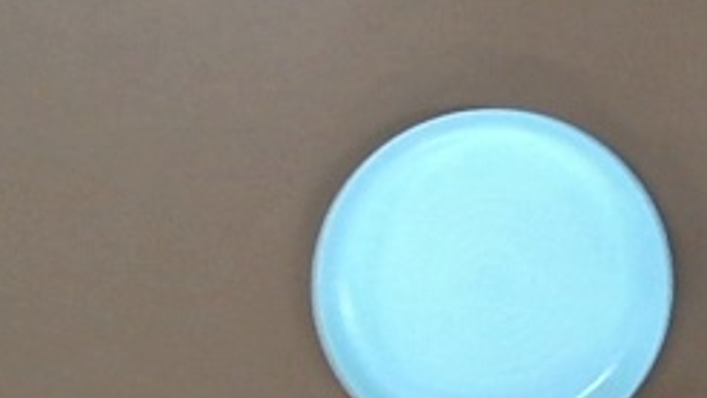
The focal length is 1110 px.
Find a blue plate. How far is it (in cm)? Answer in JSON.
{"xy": [496, 250], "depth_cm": 59.1}
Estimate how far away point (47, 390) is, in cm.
60.7
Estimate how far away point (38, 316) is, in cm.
60.3
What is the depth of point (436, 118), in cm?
58.9
